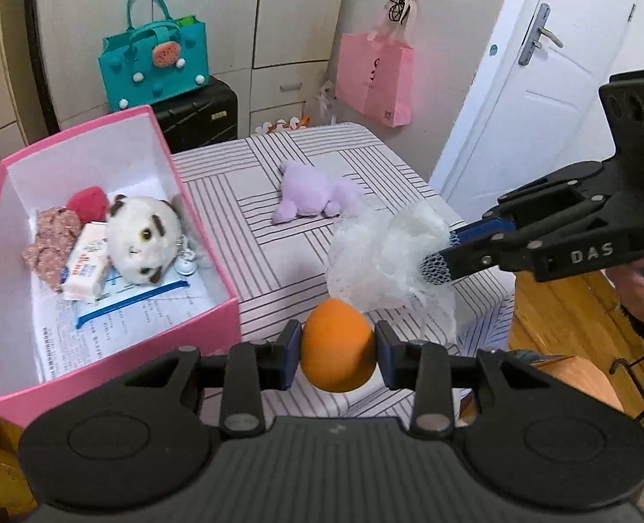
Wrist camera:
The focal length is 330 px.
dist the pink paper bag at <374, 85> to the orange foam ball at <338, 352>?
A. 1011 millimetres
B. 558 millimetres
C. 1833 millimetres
A
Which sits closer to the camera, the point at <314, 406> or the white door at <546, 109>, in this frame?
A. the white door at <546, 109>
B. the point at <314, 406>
B
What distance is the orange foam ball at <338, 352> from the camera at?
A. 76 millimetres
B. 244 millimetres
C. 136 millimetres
C
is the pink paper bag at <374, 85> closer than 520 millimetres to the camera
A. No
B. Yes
A
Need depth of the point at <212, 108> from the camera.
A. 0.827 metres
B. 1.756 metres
A
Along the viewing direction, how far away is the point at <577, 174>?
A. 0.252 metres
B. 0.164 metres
B
